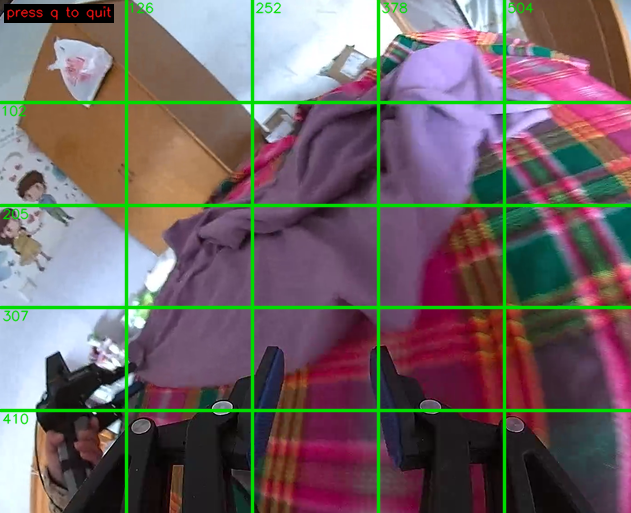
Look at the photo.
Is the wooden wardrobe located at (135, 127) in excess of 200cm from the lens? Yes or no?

no

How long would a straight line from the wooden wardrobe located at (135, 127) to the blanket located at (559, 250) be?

Best guess: 138.1cm.

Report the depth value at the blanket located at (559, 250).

The blanket located at (559, 250) sits about 11.0cm away.

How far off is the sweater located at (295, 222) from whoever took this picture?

26.9cm or so.

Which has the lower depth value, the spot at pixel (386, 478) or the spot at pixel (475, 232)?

The closer one is the spot at pixel (386, 478).

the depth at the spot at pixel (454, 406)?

Looks like 10.4cm.

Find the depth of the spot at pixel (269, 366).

Close to 9.9cm.

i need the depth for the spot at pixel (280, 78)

Its depth is about 131.9cm.

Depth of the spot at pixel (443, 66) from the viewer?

Close to 20.8cm.

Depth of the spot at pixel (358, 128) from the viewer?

The depth is 24.4cm.

